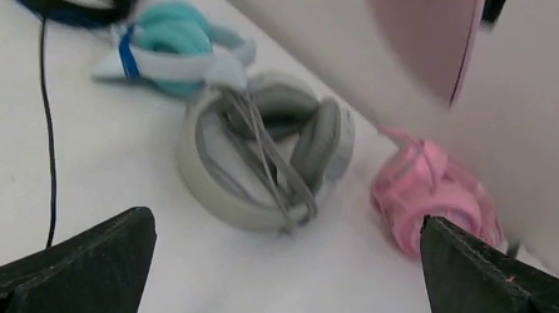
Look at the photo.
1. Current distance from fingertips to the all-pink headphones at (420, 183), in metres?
roughly 0.439 metres
